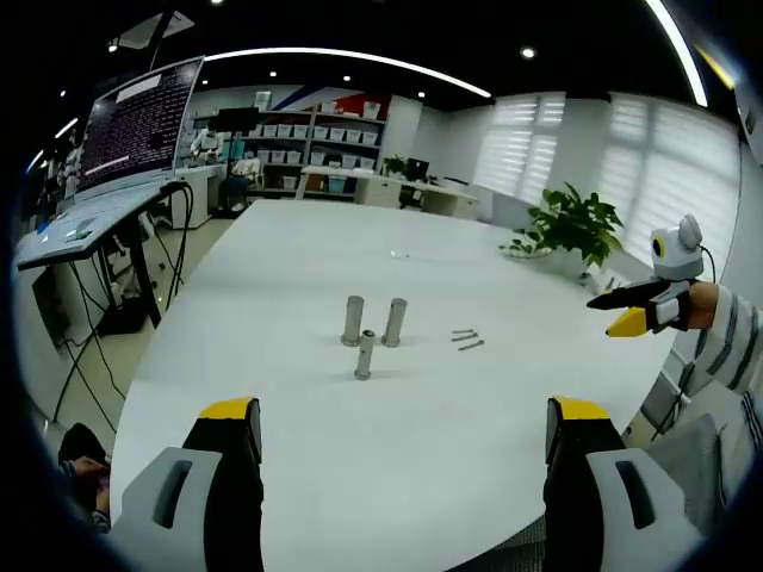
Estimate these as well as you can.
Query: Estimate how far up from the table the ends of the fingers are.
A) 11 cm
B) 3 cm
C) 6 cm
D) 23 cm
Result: A
